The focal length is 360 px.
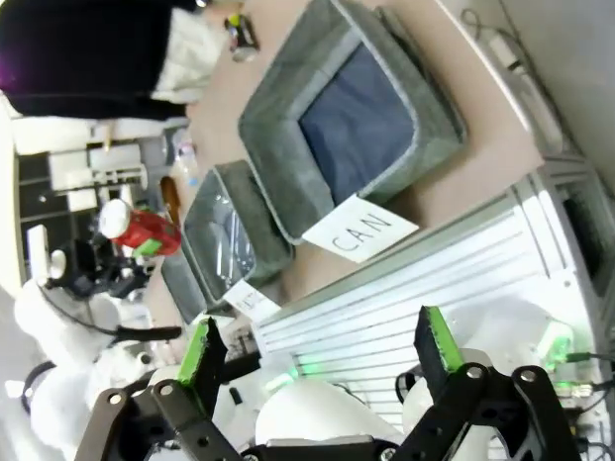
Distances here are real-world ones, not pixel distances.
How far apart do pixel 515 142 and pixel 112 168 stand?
181.61 inches

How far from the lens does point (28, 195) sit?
12.198 ft

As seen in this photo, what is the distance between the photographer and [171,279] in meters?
1.03

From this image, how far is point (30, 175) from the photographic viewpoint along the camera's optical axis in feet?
12.13

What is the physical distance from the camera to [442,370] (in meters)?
0.10

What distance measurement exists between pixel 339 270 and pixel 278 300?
18.1 cm

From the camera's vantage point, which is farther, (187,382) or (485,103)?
(485,103)

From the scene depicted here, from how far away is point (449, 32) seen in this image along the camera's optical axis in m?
0.34

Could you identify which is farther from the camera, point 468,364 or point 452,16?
point 452,16

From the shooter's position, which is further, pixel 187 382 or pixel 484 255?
pixel 484 255

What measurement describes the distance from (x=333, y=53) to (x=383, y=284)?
325 mm

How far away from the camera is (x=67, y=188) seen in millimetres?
3891

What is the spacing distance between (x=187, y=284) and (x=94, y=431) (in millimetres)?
1029

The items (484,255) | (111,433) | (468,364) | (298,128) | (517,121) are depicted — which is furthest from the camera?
(298,128)

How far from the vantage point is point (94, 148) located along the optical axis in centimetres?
388.4

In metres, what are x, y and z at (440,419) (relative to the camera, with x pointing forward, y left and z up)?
(0.077, -0.033, -0.048)

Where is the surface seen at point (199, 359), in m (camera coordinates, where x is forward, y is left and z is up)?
(0.117, 0.038, -0.045)

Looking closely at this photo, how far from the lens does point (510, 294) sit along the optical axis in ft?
1.12

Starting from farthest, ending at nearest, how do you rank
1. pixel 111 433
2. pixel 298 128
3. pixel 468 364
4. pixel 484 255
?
pixel 298 128 → pixel 484 255 → pixel 468 364 → pixel 111 433

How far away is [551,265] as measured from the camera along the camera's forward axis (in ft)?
0.99

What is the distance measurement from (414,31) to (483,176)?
0.644 ft

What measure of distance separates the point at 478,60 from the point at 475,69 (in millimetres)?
11

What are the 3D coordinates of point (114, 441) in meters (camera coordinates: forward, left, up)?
(0.075, 0.052, -0.056)
